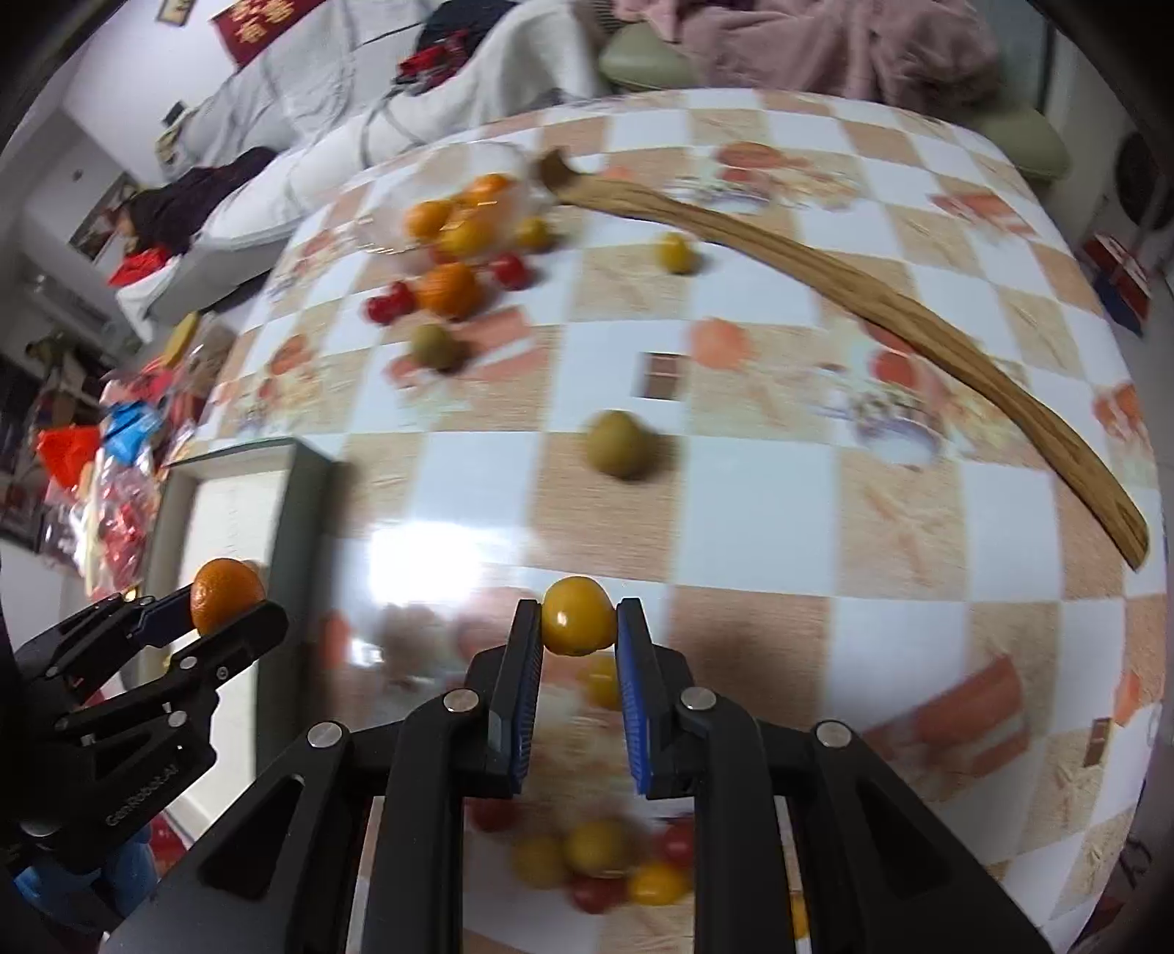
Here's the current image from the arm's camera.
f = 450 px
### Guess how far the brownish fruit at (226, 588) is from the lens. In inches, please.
About 5.3 inches

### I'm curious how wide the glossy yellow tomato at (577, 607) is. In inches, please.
About 0.7 inches

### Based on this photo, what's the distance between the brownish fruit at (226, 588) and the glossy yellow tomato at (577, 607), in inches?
About 5.4 inches

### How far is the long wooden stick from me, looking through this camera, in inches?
About 6.9 inches

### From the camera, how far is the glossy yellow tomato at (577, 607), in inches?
About 4.3 inches

